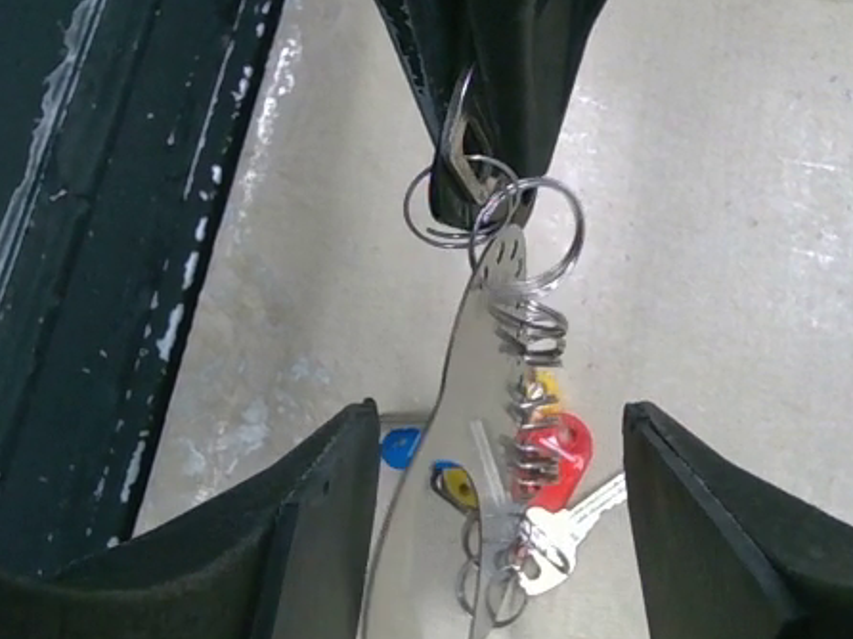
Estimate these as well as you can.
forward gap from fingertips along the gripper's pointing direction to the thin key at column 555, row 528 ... 35 mm
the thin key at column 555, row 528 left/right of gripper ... right
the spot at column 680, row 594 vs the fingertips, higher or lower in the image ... lower
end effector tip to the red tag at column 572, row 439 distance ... 129 mm
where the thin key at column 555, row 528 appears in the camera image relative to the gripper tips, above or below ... below
